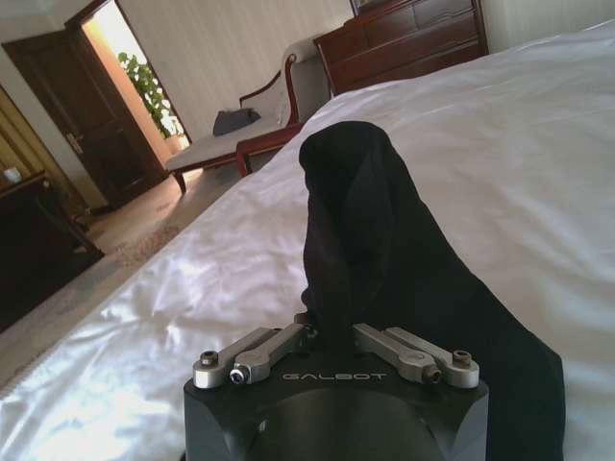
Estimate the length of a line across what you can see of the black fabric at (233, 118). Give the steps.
Actual span ≈ 43.4 cm
Edge pixels: (214, 126), (255, 110)
Span in the image = sqrt((255 - 214)^2 + (126 - 110)^2) = 44 px
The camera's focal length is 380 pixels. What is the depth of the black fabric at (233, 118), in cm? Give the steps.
Distance = focal length * actual span / span in the image = 380 * 43.4 / 44 = 374.8 cm
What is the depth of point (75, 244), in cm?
324.4
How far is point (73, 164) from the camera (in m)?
4.336
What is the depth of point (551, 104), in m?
0.663
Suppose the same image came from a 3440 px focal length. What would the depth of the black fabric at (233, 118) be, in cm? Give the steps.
Distance = focal length * actual span / span in the image = 3440 * 43.4 / 44 = 3393.1 cm
